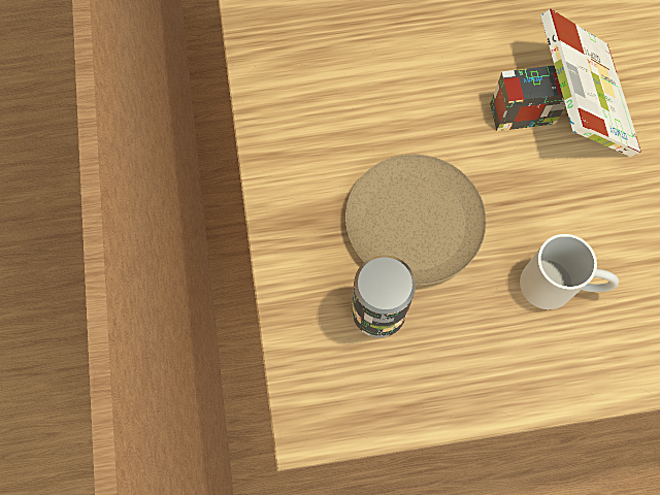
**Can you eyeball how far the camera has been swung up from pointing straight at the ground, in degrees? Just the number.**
19

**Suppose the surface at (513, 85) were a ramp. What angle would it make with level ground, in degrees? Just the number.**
0

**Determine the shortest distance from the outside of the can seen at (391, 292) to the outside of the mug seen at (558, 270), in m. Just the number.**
0.144

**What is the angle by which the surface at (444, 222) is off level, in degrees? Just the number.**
0

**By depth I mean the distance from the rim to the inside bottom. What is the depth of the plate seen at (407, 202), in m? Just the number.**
0.016

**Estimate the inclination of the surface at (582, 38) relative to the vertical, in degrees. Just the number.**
48

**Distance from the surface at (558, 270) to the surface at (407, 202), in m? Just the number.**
0.204

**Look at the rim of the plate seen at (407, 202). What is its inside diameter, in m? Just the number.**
0.173

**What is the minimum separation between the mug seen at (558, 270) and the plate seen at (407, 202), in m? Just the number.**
0.059

